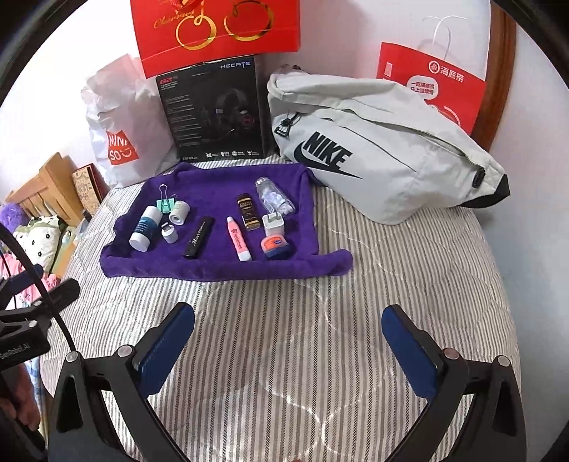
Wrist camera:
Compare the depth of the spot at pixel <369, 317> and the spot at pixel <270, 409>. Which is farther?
The spot at pixel <369, 317>.
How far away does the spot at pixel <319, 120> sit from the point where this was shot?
~339 millimeters.
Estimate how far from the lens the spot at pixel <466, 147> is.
~199 millimeters.
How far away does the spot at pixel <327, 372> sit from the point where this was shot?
~203 millimeters.
